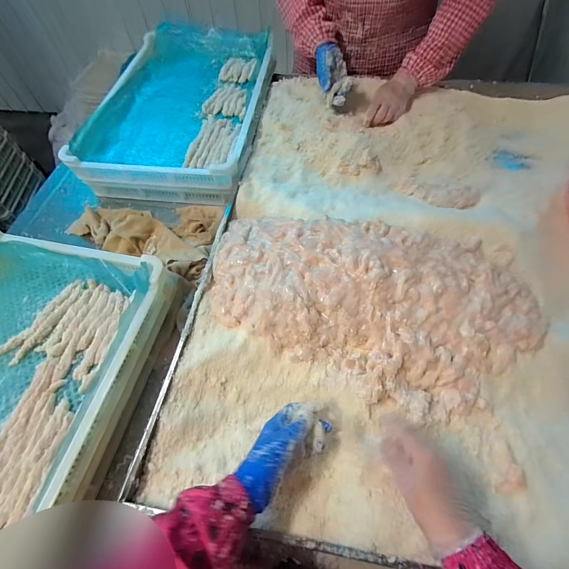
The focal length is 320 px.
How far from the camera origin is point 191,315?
0.542m

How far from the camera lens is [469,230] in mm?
590

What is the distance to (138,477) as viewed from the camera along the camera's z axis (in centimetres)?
43.8

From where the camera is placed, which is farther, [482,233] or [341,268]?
[482,233]

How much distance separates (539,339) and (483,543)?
1.106 feet

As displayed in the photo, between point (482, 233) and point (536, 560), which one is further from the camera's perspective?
point (482, 233)

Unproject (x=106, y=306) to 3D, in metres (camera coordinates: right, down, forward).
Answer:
(-0.305, 0.038, 0.554)

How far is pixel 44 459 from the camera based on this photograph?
0.440 m

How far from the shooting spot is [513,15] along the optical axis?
1305mm

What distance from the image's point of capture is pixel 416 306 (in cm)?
50.9

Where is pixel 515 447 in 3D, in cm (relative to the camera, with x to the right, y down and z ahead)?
(32.9, 23.2, 45.9)

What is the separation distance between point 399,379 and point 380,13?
2.816 ft

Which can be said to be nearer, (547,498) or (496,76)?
(547,498)

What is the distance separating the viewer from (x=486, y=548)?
292 millimetres

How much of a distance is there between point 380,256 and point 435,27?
657 mm

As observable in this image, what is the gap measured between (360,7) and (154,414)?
980mm

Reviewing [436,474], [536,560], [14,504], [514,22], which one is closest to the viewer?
[436,474]

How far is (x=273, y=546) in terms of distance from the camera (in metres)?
0.442

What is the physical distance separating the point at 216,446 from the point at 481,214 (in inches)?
24.80

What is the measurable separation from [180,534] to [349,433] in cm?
23.6

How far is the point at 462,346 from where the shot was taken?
0.497 meters

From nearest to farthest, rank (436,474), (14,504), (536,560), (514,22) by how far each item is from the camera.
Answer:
(436,474)
(536,560)
(14,504)
(514,22)

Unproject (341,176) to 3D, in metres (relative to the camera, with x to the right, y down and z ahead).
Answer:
(0.133, -0.251, 0.749)
